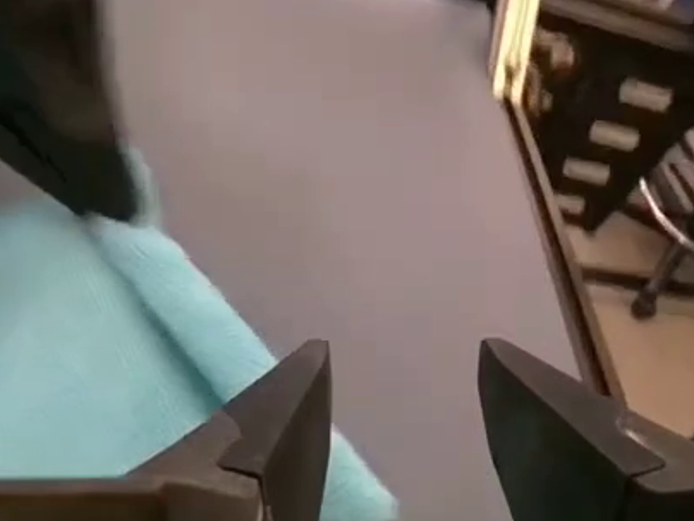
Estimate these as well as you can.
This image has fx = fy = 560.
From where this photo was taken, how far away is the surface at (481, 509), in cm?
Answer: Maybe 18.2 centimetres.
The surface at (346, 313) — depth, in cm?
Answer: It's 22.1 centimetres away.
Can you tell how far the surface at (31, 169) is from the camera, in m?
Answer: Maybe 0.168 metres.
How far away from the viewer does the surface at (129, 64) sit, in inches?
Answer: 10.9 inches, roughly.
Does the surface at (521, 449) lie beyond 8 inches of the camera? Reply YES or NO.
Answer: NO.
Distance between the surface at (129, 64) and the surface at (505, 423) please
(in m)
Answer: They're about 0.260 metres apart.
